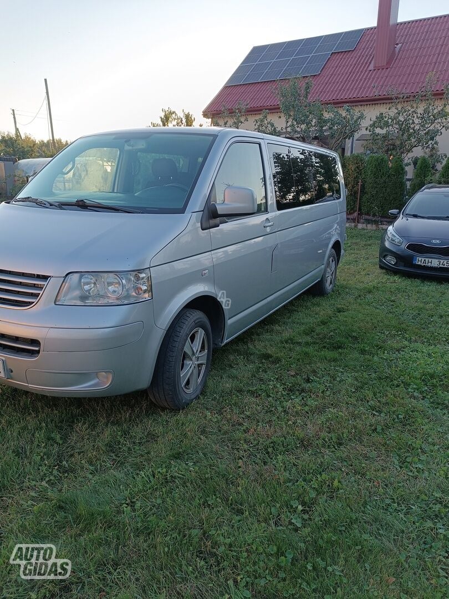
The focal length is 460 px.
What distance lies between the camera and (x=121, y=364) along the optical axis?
2646 millimetres

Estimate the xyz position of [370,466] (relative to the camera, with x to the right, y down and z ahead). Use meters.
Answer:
(0.86, 0.98, 2.68)

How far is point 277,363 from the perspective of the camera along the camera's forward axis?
13.4ft

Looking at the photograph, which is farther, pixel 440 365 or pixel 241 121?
pixel 241 121

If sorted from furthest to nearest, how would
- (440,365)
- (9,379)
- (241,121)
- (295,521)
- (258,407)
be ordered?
(241,121) > (440,365) > (258,407) > (9,379) > (295,521)

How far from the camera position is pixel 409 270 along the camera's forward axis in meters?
7.46

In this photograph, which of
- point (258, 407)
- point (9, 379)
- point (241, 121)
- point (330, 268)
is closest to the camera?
point (9, 379)

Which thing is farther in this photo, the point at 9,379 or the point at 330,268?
the point at 330,268

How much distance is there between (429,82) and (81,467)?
15.2 metres

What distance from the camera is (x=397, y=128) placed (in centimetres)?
1380

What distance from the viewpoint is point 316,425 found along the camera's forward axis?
3.07 metres

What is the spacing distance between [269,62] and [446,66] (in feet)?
23.9

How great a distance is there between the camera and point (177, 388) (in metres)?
3.06

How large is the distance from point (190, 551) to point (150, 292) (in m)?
1.38

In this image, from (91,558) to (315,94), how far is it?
1849cm

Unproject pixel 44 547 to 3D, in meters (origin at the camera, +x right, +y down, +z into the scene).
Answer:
(-0.81, 1.12, 2.06)

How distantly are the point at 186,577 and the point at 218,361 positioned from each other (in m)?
2.26

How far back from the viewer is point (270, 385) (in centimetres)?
363

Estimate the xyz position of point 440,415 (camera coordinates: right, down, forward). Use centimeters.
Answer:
(155, 83, 326)

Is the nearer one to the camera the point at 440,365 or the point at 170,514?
the point at 170,514

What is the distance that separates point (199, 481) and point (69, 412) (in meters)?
1.12

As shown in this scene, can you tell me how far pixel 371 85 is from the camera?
16.8 m

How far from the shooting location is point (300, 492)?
95.7 inches
